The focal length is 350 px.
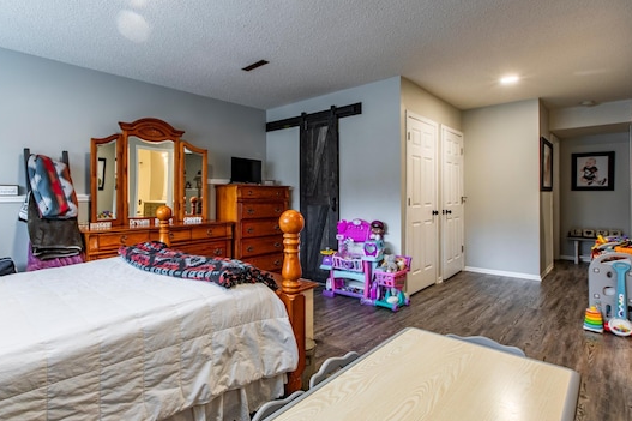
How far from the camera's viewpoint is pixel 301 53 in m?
3.18

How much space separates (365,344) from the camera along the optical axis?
2.85 m

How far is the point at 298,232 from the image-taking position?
186 cm

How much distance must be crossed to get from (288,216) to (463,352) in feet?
3.20

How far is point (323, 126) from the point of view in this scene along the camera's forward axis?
15.0 feet

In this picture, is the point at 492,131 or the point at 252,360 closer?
the point at 252,360

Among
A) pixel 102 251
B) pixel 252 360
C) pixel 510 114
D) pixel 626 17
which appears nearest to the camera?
pixel 252 360

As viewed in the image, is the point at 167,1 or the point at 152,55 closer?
the point at 167,1

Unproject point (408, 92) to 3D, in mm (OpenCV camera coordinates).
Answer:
(1034, -1339, 4060)

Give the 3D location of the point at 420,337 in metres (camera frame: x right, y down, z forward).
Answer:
(0.38, 0.46, 1.35)

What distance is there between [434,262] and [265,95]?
3.08m

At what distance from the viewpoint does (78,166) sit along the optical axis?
132 inches

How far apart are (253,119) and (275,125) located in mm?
329

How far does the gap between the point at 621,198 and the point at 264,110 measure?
19.5 feet

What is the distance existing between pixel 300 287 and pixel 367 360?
2.82ft

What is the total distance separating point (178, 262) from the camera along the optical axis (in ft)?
6.50

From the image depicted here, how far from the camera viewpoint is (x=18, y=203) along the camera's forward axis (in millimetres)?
3006

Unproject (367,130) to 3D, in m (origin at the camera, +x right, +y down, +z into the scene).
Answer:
(0.59, -0.95, 4.18)

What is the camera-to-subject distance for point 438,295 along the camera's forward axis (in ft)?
14.0

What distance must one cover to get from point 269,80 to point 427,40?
1732mm

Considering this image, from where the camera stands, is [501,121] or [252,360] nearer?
[252,360]

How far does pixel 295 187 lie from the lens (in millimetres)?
4955

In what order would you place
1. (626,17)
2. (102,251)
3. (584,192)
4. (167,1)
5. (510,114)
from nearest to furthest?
(167,1) < (626,17) < (102,251) < (510,114) < (584,192)
